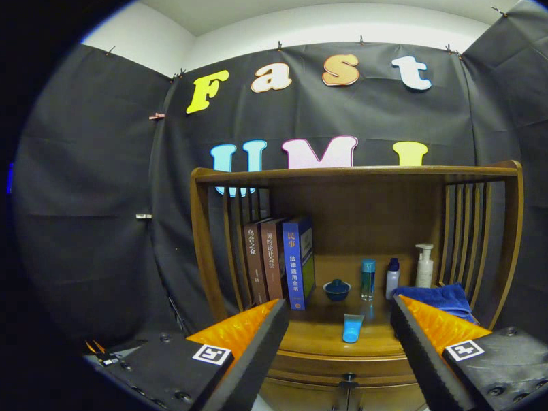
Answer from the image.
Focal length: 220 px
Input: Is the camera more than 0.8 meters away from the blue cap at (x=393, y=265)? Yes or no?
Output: No
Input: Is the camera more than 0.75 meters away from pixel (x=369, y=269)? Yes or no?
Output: No
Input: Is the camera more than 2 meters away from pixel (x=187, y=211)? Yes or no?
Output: No
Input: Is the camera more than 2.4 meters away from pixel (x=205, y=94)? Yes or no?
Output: No
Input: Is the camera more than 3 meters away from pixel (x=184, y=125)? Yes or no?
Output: No
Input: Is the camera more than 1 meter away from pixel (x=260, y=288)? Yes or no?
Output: No
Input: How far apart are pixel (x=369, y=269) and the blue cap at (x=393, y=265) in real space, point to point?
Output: 0.064 meters
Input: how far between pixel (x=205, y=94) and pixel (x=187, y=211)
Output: 0.788 meters
